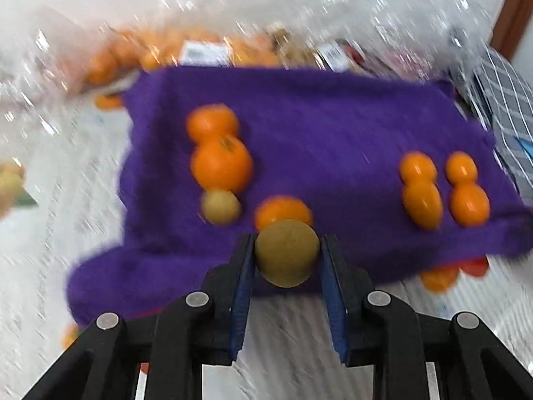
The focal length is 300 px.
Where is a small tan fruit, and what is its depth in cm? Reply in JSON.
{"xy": [221, 207], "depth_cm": 18.5}
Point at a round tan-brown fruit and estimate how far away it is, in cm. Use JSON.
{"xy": [288, 253], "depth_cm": 10.9}
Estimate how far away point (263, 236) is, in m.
0.113
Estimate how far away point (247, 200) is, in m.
0.217
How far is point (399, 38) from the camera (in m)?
0.366
